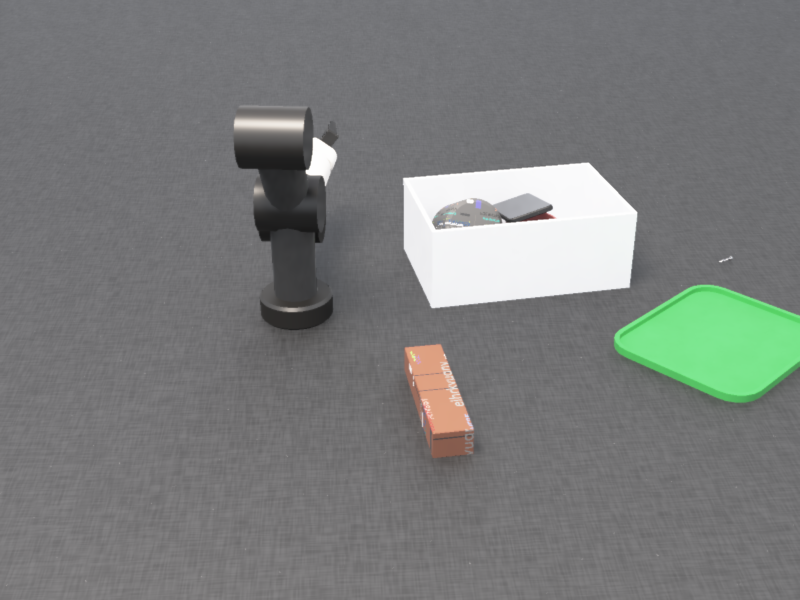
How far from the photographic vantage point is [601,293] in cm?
157.1

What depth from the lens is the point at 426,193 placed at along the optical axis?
5.464ft

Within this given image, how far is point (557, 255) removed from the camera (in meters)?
1.537

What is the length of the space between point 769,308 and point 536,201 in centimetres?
36.4

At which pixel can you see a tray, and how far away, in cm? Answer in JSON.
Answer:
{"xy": [716, 342], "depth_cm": 144.0}

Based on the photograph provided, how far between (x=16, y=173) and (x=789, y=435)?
1.450 meters

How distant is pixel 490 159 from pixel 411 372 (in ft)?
2.687

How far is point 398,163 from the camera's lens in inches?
80.14

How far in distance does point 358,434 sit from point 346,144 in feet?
3.222

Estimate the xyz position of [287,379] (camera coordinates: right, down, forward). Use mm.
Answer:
(-144, 102, 1374)

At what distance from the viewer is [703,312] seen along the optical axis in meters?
1.513

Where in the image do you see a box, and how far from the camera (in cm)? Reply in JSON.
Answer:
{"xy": [438, 402], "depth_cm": 126.2}

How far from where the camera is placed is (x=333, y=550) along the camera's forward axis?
1091mm

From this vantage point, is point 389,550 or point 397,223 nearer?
point 389,550

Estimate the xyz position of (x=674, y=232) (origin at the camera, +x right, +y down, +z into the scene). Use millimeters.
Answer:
(450, -111, 1754)

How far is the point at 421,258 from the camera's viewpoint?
1577 millimetres

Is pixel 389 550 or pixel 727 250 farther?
pixel 727 250

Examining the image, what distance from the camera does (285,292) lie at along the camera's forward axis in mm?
1480

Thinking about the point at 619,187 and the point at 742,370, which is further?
the point at 619,187
